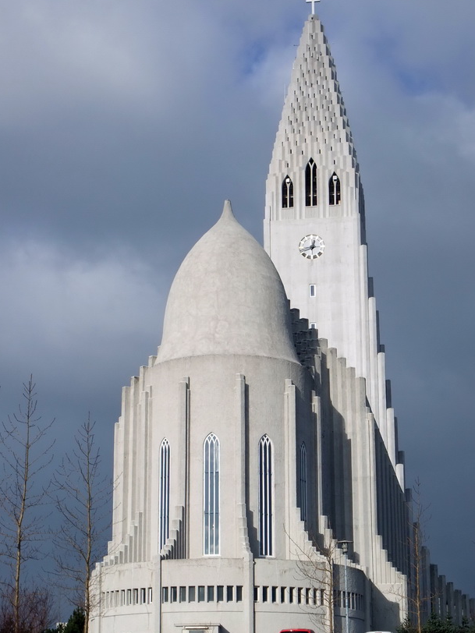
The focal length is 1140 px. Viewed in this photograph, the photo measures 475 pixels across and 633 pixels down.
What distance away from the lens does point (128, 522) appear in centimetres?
6151

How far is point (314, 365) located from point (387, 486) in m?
10.5

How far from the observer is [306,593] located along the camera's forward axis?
53431 millimetres

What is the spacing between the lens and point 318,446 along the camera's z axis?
195 feet

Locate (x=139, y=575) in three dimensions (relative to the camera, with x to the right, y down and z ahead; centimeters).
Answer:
(-469, 1237, 5406)

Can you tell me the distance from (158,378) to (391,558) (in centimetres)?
1935

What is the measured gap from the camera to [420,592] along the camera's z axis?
70.0 metres

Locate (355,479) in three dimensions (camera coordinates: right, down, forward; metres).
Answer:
(6.74, 9.36, 64.94)

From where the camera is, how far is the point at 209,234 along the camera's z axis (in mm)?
63546

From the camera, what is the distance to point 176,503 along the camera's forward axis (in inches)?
2194

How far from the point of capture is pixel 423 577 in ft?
250

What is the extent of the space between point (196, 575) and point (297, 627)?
5.20 metres

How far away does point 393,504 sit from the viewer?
71.2m

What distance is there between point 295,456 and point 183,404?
20.2ft

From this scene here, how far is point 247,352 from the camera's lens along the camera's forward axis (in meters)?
58.6

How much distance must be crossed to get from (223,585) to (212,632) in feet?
7.48

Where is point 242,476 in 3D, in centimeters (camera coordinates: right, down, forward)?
(27, 783, 5545)

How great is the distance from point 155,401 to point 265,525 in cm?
885

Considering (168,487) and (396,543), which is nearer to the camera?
(168,487)

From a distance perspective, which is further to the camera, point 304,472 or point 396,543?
point 396,543
